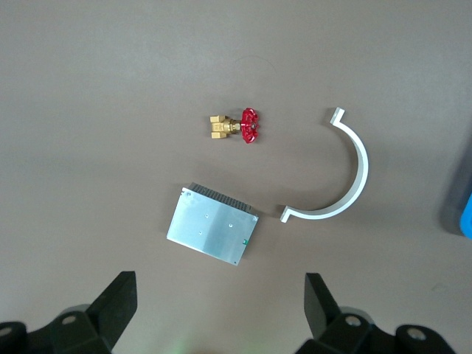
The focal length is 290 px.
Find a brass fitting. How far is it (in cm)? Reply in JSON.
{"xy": [223, 125], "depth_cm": 43.5}
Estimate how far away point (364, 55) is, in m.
0.413
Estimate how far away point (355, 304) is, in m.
0.526
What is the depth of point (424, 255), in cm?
48.8
